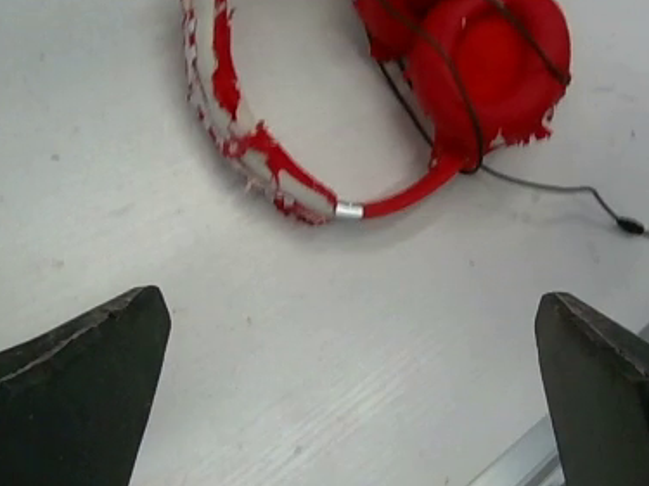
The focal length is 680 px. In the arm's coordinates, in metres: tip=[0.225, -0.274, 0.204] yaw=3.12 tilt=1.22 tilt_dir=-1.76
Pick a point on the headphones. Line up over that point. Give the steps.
Headphones: pixel (476, 37)
Going straight down, the gripper lands at: (193, 373)
Error right in the image ≈ 0.121 m
Error up in the image ≈ 0.174 m
Image right, in the arm's axes = (cos(yaw), sin(yaw)) = (cos(3.12), sin(3.12)) = (-1.000, 0.022)
Image up, in the arm's axes = (-sin(yaw), cos(yaw)) = (-0.022, -1.000)
Move = error right × image right + error up × image up = 0.121 × (-1.000, 0.022) + 0.174 × (-0.022, -1.000) = (-0.125, -0.171) m
New position = tip + move = (0.225, -0.274) + (-0.125, -0.171) = (0.100, -0.445) m
Distance to move = √((-0.125)² + (-0.171)²) = 0.212 m
Lined up before moving (within 0.02 m)? 0.212 ≥ 0.02, so no
